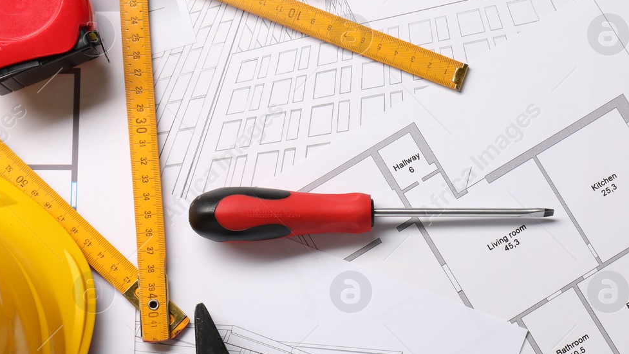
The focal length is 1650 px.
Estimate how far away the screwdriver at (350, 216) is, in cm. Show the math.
Edge pixels: (189, 212), (554, 212)
Actual size across the view ≈ 19.7 cm
Apparent size = 554 - 189 = 365 px
Distance from the camera = focal length * actual size / apparent size = 1650 * 19.7 / 365 = 89.1 cm
